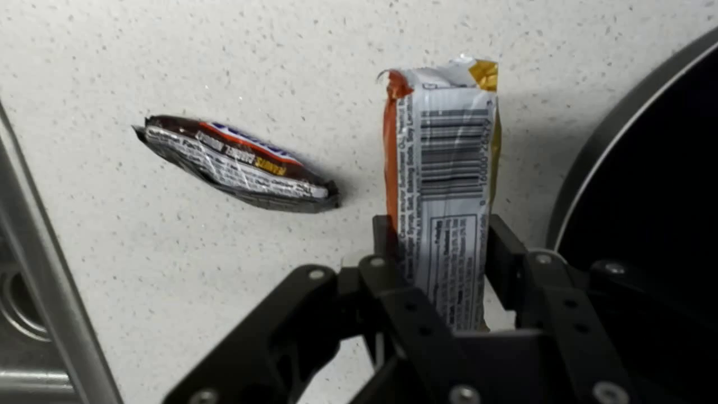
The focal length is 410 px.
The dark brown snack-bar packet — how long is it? 12.1 centimeters.
